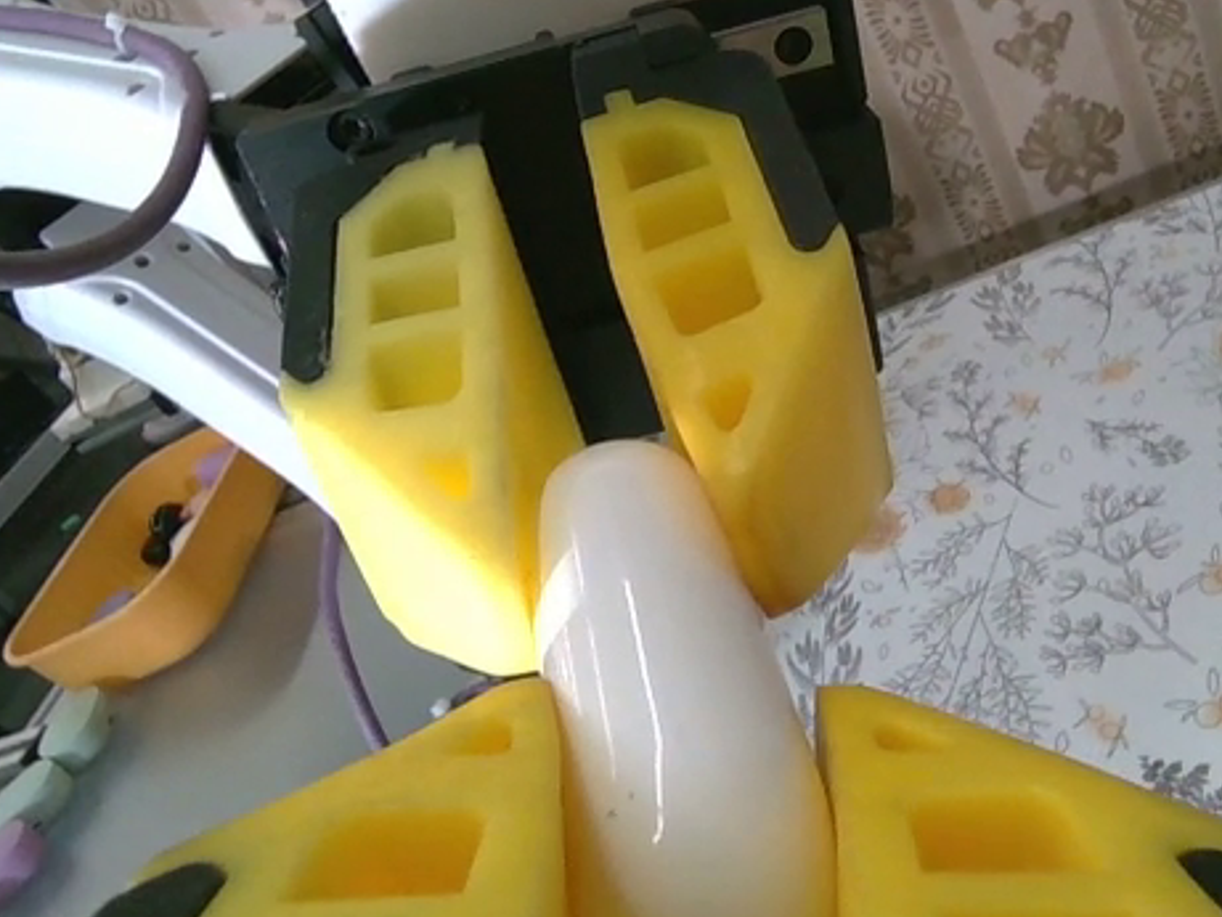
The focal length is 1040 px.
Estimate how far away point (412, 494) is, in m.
0.10
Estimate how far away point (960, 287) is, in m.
0.64
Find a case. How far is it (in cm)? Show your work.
Pixel: (669, 735)
Endpoints: (562, 731), (794, 703)
Span in the image = sqrt((794 - 562)^2 + (731 - 703)^2) = 234 px
True span: about 1.8 cm
Depth = focal length * true span / span in the image = 1040 * 1.8 / 234 = 8.0 cm
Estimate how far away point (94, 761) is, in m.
0.70
